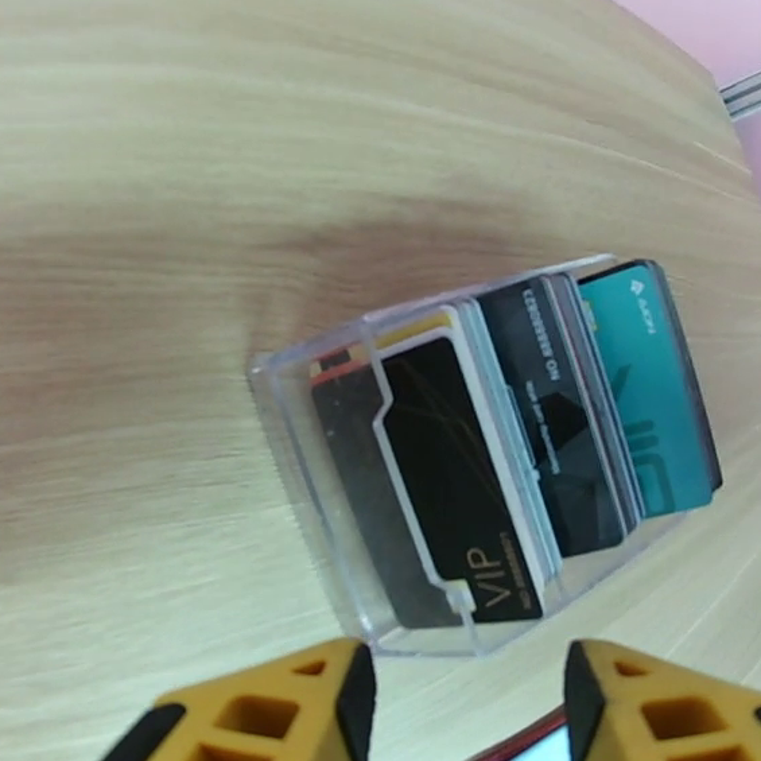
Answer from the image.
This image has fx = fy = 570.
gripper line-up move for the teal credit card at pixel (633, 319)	Right 6cm, then up 2cm.
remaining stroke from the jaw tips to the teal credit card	11cm.
